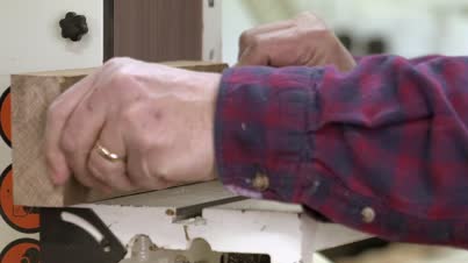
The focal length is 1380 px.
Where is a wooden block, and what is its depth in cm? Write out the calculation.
Position in the image: (33, 136)
Edge pixels: (14, 199), (170, 62)
Size in the image = sqrt((170 - 14)^2 + (199 - 62)^2) = 208 px
Actual size: about 14.5 cm
Distance from the camera = focal length * actual size / size in the image = 1380 * 14.5 / 208 = 96.2 cm
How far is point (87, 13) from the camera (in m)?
1.069
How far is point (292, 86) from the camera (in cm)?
86.8
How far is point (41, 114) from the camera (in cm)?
95.7
